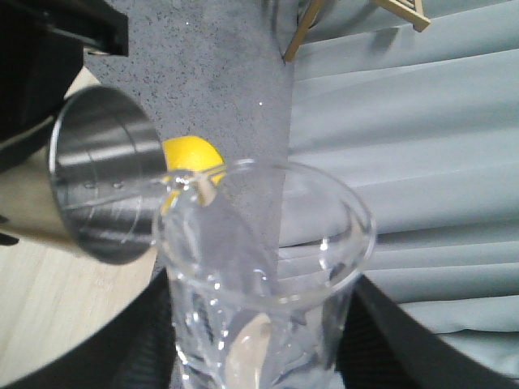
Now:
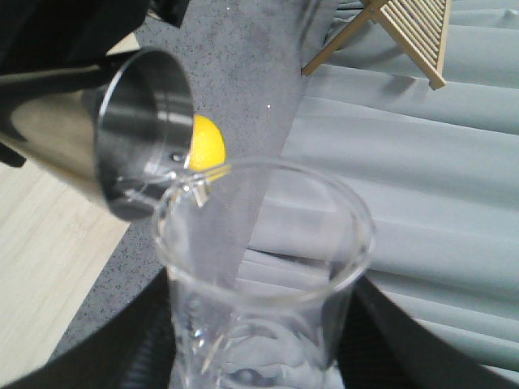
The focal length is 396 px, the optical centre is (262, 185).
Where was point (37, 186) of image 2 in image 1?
[48, 255]
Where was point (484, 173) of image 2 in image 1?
[498, 97]
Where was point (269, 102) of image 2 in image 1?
[260, 99]
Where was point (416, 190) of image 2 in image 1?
[434, 137]
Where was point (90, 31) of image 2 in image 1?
moved
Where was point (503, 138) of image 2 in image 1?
[506, 56]
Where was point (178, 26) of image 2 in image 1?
[123, 56]
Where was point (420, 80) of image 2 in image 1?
[403, 27]
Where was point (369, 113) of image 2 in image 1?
[362, 76]
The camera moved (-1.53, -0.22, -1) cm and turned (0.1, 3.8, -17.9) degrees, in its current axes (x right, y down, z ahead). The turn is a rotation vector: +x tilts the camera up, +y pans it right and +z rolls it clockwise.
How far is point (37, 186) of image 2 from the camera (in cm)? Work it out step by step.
Match in image 1: (48, 255)
Lens distortion: small
Without the rotation = (48, 255) rotated by (-0.1, -3.8, 17.9) degrees = (1, 182)
Shift in x = 1 - 37 = -36 px
Pixels from centre = 1 - 262 = -261 px
Depth = (focal length * move right - pixels from centre * move ahead) / shift = (396 * (-1.53) - (-261) * (-1)) / (-36) = (-605.88 - 261) / (-36) = -866.88 / (-36) = 24.1 cm
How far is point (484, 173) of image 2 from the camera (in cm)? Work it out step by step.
Match in image 1: (498, 97)
Lens distortion: small
Without the rotation = (498, 97) rotated by (-0.1, -3.8, 17.9) degrees = (479, 171)
Shift in x = 479 - 484 = -5 px, too small to triangulate
Depth ≈ 68.8 cm
